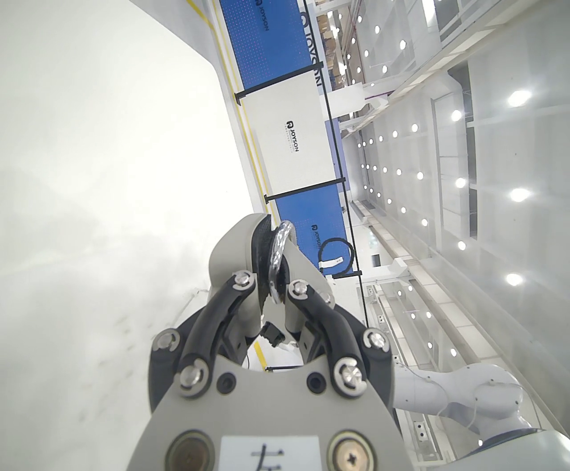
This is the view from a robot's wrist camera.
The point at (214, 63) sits 231 centimetres from the camera.
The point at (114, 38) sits 24 centimetres from the camera.
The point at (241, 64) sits 257 centimetres from the camera.
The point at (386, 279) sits 891 centimetres from the camera.
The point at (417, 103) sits 764 centimetres from the camera.
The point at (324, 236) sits 327 centimetres from the camera.
